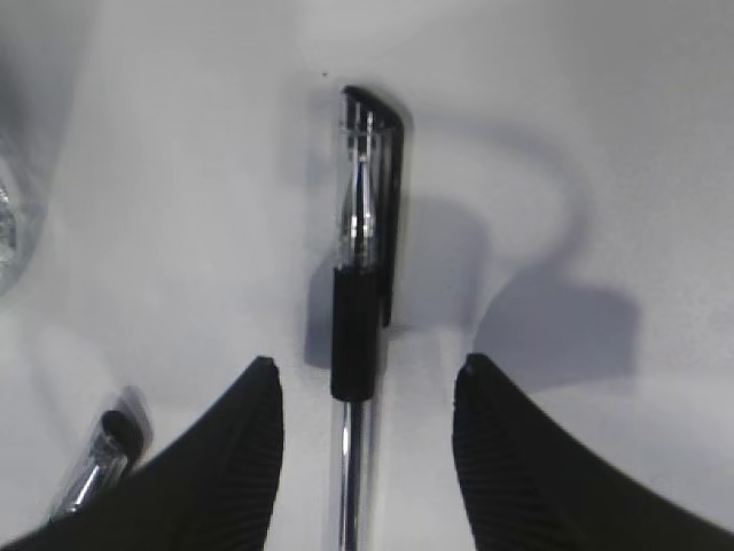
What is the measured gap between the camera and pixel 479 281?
0.122 metres

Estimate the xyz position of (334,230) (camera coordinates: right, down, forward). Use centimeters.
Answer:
(-0.8, -0.5, 12.7)

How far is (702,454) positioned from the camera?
0.391 feet

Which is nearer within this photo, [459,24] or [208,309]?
[459,24]

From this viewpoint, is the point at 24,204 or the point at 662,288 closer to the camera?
the point at 662,288

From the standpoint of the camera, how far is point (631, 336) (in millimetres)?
118

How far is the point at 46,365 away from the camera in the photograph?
0.502 ft

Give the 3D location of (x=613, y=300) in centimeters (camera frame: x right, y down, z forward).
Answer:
(5.0, 1.0, 11.7)

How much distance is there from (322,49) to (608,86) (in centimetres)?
5.8

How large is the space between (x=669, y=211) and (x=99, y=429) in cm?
14.3

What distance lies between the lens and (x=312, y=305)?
0.434 feet

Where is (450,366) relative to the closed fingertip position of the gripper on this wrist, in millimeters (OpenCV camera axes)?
(20, 0, 7)

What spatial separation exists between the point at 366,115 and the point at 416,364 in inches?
2.24

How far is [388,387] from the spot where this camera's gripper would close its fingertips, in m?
0.014

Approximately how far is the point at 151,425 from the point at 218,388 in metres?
0.023

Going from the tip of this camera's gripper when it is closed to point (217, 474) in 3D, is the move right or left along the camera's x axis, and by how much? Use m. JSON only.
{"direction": "left", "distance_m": 0.019}

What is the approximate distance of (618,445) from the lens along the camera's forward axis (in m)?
0.123

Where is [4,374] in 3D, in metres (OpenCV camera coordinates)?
(-0.101, 0.033, 0.157)

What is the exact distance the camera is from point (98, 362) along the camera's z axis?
14.9cm

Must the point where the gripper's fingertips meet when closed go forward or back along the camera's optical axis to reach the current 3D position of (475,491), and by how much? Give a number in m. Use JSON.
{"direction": "back", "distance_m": 0.019}

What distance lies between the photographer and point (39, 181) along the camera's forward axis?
0.142m

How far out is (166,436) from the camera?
0.149m

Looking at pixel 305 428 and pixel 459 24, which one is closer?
pixel 459 24

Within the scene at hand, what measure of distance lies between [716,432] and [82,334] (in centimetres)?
15.1

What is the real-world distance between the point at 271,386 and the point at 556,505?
5.5 cm
